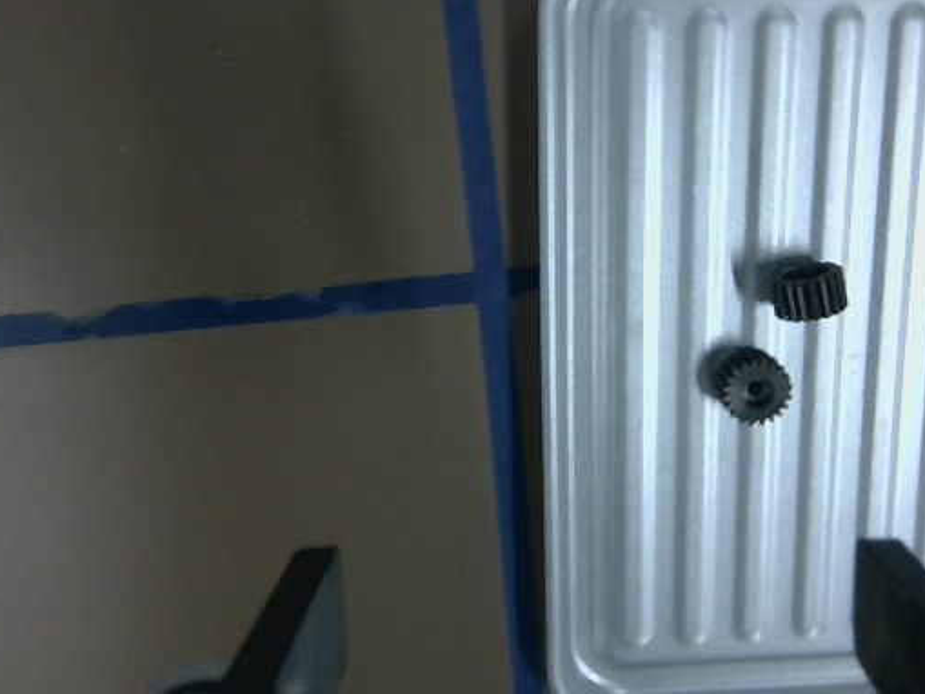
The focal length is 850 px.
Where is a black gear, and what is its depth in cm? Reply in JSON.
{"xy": [751, 384], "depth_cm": 27.0}
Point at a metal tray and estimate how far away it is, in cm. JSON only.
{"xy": [864, 86], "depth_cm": 25.8}
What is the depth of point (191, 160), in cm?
25.8
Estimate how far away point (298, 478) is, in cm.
28.0
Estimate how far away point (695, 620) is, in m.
0.29
